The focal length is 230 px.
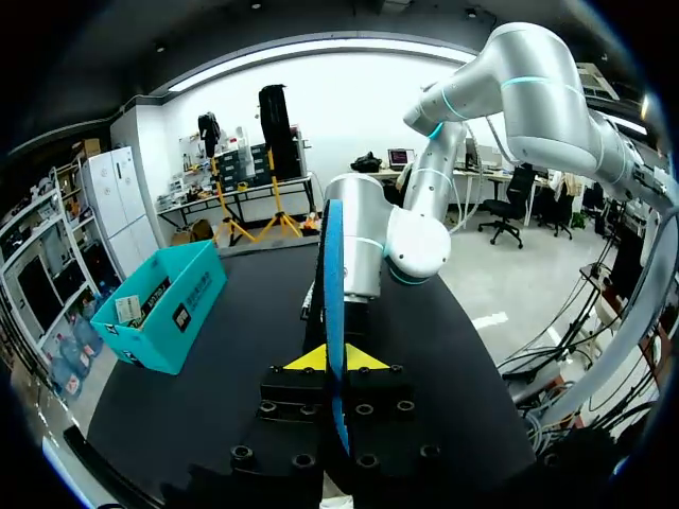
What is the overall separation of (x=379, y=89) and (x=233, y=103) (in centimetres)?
200.3

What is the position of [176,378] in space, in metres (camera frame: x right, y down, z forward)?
(-0.375, 0.275, 0.367)

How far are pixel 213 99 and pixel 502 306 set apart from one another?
13.785ft

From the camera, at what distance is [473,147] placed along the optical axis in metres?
2.294

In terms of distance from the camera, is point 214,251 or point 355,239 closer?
point 355,239

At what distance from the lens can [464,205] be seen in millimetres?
2965

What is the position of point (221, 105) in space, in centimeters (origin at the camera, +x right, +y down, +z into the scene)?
(-165.6, -219.8, 230.4)

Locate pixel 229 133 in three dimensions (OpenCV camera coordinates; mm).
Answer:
(-1516, -1782, 2516)

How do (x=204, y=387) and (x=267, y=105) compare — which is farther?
(x=267, y=105)

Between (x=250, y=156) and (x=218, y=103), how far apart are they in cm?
107.8

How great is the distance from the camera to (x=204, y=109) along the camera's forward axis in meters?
2.297

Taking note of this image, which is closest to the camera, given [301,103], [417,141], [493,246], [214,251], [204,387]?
[204,387]

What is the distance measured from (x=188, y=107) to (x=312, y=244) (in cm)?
340.3

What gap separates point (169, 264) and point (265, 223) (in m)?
2.684

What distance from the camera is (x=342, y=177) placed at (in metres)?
0.327

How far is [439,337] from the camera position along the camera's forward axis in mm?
434

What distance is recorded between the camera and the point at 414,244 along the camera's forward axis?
316 millimetres

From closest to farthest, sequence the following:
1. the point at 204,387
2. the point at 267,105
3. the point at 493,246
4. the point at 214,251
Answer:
the point at 204,387 < the point at 214,251 < the point at 267,105 < the point at 493,246

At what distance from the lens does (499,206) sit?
87.32 inches

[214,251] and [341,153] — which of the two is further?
[341,153]

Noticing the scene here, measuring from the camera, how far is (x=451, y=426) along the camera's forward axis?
25.8 cm

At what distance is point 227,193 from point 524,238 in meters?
3.996

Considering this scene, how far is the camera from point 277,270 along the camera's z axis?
2.427 ft
